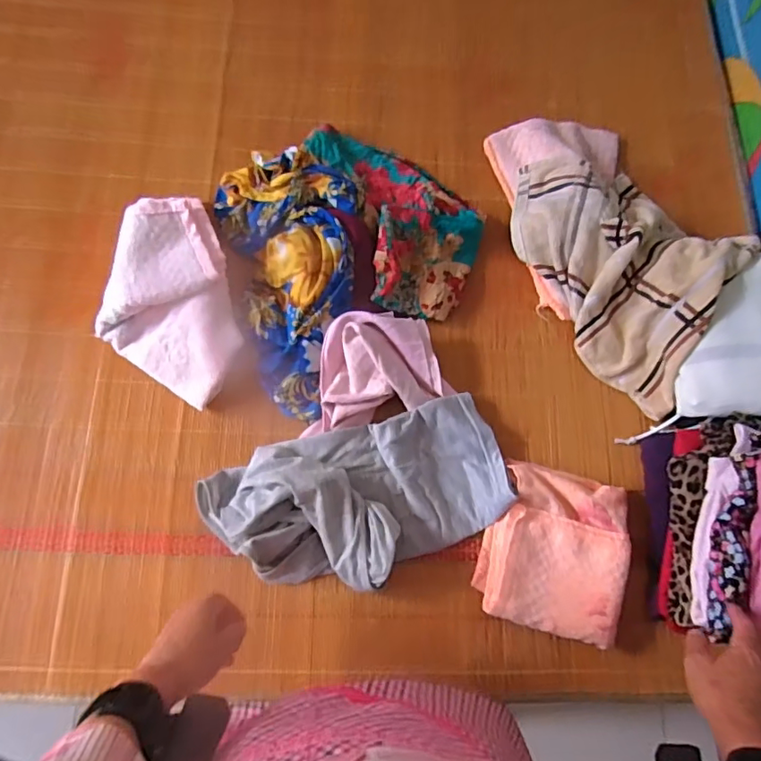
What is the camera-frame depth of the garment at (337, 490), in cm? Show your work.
Edge pixels: (220, 539), (505, 461)
Real size parallel to the image plane ≈ 35.9 cm
Size in the image = √((505 - 220)² + (539 - 461)²) = 295 px
Focal length ≈ 540 px
Depth = focal length · real size / size in the image = 540 · 35.9 / 295 = 65.7 cm
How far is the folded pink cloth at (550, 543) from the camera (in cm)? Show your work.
Edge pixels: (580, 477), (538, 630)
Real size parallel to the image plane ≈ 19.6 cm
Size in the image = √((580 - 538)² + (630 - 477)²) = 159 px
Depth = focal length · real size / size in the image = 540 · 19.6 / 159 = 66.6 cm
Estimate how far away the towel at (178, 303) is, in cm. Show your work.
Edge pixels: (195, 197), (195, 409)
Real size parallel to the image plane ≈ 27.8 cm
Size in the image = 409 - 197 = 212 px
Depth = focal length · real size / size in the image = 540 · 27.8 / 212 = 70.8 cm
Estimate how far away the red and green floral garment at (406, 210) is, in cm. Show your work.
Edge pixels: (303, 144), (470, 272)
Real size parallel to the image plane ≈ 30.0 cm
Size in the image = √((470 - 303)² + (272 - 144)²) = 210 px
Depth = focal length · real size / size in the image = 540 · 30.0 / 210 = 77.1 cm
